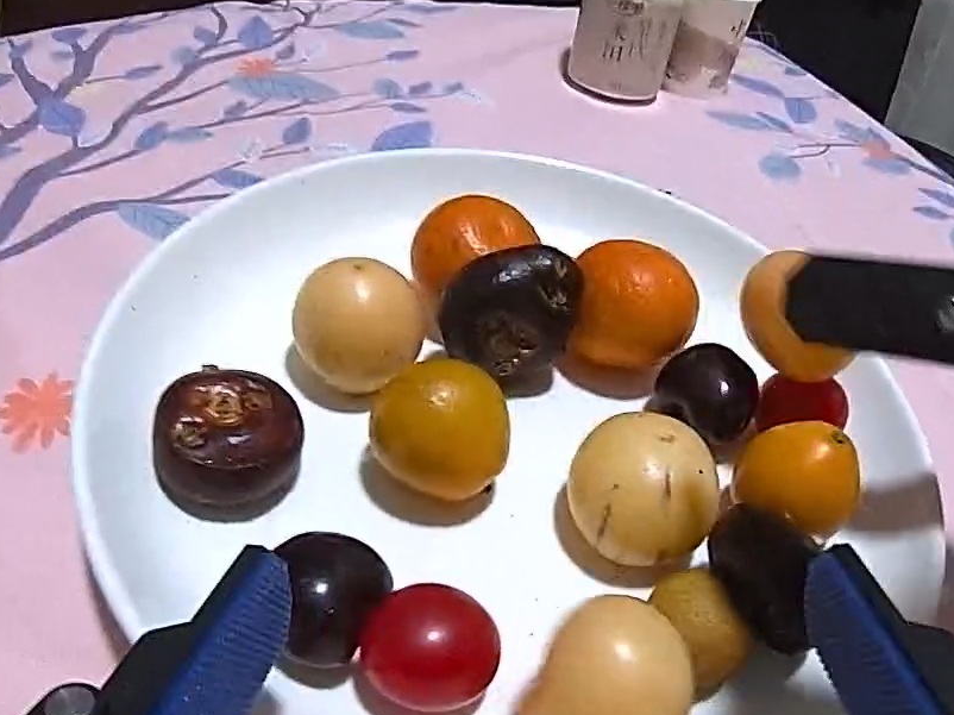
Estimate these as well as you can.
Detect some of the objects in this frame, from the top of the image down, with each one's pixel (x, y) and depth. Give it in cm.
dark purple fruit: [510, 313], 21.3 cm
pale yellow round fruit: [358, 321], 20.2 cm
dark purple fruit: [708, 388], 22.1 cm
red cherry tomato: [784, 400], 22.2 cm
dark purple fruit: [225, 441], 17.0 cm
pale yellow round fruit: [642, 488], 17.9 cm
dark purple fruit: [763, 563], 16.0 cm
dark purple fruit: [336, 579], 14.6 cm
red cherry tomato: [428, 647], 14.1 cm

